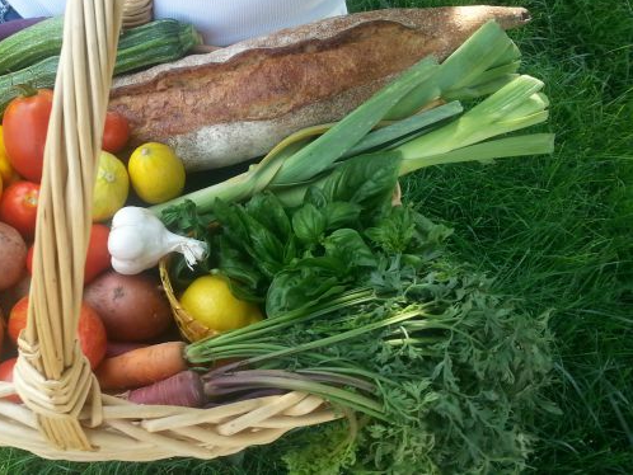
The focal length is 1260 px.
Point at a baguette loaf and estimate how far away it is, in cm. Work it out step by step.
Pixel: (286, 79)
Endpoints: (134, 128), (526, 10)
Size in the image = √((526 - 134)² + (128 - 10)²) = 409 px
True size ≈ 33.7 cm
Depth = focal length × true size / size in the image = 1260 × 33.7 / 409 = 103.8 cm
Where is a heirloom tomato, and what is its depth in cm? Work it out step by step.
Pixel: (84, 330)
Endpoints: (8, 315), (106, 341)
Size in the image = √((106 - 8)² + (341 - 315)²) = 101 px
True size ≈ 7.4 cm
Depth = focal length × true size / size in the image = 1260 × 7.4 / 101 = 92.3 cm
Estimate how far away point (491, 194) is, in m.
1.278
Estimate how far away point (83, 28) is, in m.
0.749
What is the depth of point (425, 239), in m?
0.934
